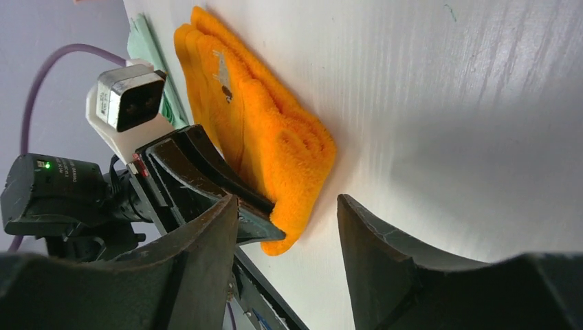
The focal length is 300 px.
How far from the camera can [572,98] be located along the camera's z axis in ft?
0.290

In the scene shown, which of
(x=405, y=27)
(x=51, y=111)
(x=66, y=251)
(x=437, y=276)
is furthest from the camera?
(x=51, y=111)

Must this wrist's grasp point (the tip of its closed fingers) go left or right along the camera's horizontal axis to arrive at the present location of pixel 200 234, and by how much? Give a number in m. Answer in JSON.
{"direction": "left", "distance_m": 0.026}

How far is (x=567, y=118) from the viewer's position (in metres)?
0.091

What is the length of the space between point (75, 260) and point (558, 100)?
383mm

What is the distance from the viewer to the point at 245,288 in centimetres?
46.2

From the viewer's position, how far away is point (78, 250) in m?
0.298

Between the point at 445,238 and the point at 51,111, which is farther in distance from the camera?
the point at 51,111

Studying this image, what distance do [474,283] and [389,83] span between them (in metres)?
0.111

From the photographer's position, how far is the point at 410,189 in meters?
0.147

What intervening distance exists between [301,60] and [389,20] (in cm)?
6.7

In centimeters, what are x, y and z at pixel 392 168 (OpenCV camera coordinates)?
(5.3, 0.1, 15.3)

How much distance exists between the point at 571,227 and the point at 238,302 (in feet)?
1.655

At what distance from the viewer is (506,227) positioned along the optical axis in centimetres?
11.6

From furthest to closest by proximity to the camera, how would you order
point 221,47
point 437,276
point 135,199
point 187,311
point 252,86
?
point 135,199
point 221,47
point 252,86
point 187,311
point 437,276

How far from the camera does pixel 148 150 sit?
226 mm

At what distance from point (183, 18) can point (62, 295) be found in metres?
0.346

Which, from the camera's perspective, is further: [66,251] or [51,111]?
[51,111]

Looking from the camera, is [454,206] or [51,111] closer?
[454,206]

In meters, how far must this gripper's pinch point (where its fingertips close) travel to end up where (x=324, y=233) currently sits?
0.090

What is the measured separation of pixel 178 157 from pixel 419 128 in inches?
7.02

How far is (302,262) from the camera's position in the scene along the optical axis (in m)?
0.277

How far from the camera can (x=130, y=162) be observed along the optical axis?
23.2 centimetres

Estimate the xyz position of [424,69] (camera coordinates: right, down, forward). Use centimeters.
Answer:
(5.6, -4.0, 12.2)

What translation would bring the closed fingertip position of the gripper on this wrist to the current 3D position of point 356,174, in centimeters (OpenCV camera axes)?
(4.1, -1.2, 2.7)

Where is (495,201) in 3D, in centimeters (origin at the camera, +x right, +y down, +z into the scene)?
(8.1, 1.4, 11.6)

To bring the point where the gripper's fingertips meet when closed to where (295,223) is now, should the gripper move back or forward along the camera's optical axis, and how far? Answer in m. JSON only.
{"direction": "forward", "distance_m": 0.069}
